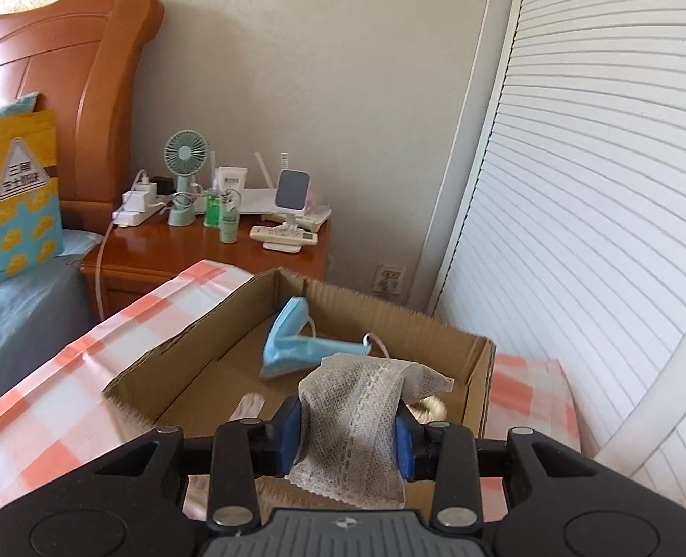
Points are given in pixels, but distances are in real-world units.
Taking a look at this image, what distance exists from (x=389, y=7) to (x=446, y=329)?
2.670ft

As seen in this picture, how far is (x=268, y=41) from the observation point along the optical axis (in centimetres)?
79.2

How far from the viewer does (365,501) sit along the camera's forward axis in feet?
0.394

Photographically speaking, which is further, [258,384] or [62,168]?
[62,168]

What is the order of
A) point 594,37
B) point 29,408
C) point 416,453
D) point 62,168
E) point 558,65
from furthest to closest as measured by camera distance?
point 62,168
point 558,65
point 594,37
point 29,408
point 416,453

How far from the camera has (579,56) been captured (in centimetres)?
46.7

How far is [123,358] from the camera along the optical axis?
351 millimetres

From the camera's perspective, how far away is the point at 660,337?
292 millimetres

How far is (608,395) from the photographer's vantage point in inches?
13.99

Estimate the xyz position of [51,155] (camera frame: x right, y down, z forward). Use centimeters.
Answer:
(-55.7, -25.5, 54.5)

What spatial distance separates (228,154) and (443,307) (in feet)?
2.300

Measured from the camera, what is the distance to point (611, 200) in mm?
402

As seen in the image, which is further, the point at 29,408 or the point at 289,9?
the point at 289,9

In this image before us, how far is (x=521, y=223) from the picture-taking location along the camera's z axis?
0.651m

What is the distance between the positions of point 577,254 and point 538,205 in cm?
15.7

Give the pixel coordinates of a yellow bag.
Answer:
(6, 193)

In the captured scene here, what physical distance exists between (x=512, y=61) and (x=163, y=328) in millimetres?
888

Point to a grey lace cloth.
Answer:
(359, 417)

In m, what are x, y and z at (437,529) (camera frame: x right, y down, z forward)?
(0.015, 0.039, 0.048)
